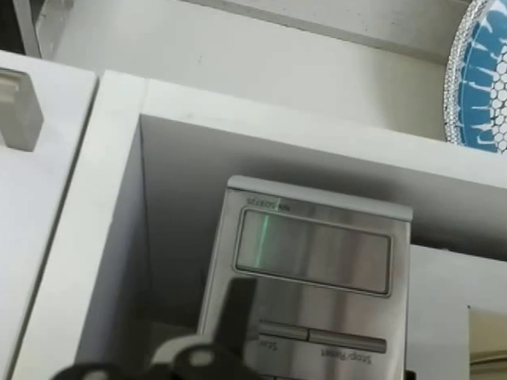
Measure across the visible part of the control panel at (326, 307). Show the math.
True size ≈ 8.7 cm
Edge pixels: (205, 286), (406, 322)
Apparent size = sqrt((406 - 205)^2 + (322 - 286)^2) = 204 px
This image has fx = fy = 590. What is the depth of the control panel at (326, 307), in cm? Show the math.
Distance from the camera = focal length * true size / apparent size = 590 * 8.7 / 204 = 25.2 cm
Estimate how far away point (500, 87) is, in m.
0.669
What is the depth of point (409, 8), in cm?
77.8
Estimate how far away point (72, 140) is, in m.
0.245
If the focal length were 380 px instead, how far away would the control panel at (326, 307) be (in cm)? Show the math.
Distance from the camera = focal length * true size / apparent size = 380 * 8.7 / 204 = 16.2 cm
